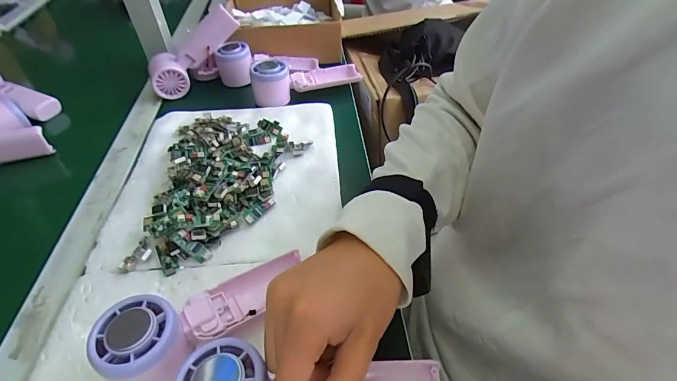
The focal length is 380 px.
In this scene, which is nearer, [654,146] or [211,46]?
[654,146]

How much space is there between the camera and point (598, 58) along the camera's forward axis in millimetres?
202

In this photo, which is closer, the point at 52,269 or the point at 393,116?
the point at 52,269

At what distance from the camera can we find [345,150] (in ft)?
1.611

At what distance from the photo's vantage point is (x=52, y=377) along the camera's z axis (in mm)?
291

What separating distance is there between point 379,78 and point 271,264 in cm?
40.1

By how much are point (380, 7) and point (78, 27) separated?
2.833ft

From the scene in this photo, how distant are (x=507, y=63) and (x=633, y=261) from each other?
136 mm

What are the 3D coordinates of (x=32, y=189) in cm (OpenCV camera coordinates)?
(-42.2, -0.2, 52.5)

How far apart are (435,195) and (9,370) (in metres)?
0.372

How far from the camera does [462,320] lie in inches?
13.32

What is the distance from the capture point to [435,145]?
1.116 ft

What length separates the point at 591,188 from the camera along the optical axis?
21.8 cm

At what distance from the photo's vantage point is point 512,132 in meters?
0.260

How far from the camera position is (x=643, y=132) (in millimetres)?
183

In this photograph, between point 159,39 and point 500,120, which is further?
point 159,39

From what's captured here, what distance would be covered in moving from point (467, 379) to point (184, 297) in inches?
10.63

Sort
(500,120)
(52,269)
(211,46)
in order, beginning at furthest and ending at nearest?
(211,46) > (52,269) > (500,120)

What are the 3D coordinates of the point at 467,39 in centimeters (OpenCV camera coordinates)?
(11.8, -13.7, 34.8)

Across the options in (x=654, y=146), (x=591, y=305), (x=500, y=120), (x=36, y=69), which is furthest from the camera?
(x=36, y=69)

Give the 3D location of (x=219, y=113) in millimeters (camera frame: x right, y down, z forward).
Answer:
(-168, -110, 539)

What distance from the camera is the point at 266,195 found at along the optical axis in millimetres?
409

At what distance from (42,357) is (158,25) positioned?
0.501 meters
